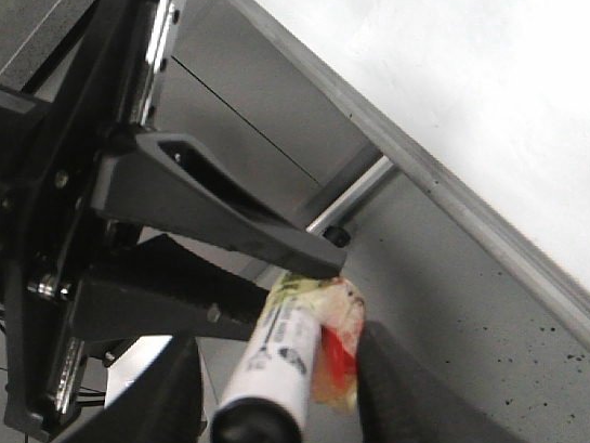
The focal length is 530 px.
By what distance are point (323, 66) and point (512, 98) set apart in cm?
17.0

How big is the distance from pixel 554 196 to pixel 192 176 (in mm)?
141

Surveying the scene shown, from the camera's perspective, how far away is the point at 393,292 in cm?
125.2

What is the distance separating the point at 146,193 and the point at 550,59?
0.150 m

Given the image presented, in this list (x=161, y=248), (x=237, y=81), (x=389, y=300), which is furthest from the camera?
(x=389, y=300)

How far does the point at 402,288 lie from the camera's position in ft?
4.076

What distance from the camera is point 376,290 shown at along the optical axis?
4.206 ft

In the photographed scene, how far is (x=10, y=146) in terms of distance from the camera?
147 millimetres

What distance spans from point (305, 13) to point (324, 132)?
34.51 inches

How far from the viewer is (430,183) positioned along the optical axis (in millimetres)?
279

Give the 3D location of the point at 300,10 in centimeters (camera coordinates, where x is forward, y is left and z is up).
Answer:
(37.2, -0.4, 14.7)

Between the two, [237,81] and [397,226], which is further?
[397,226]

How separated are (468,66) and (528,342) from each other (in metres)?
0.926

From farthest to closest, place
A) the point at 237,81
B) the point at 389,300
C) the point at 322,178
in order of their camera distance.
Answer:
the point at 322,178
the point at 389,300
the point at 237,81

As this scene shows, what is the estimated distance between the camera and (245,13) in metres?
0.467

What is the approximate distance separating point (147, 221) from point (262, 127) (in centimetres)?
104.0

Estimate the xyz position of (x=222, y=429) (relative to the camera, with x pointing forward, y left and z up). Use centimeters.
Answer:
(8.3, 1.1, -3.3)

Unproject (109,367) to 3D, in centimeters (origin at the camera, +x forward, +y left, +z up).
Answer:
(52.6, 18.5, -14.6)

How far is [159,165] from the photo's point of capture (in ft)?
0.468

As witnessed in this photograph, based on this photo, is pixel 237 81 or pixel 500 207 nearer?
pixel 500 207

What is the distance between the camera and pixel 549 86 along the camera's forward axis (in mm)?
198

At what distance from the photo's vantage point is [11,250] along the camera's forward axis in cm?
14.8
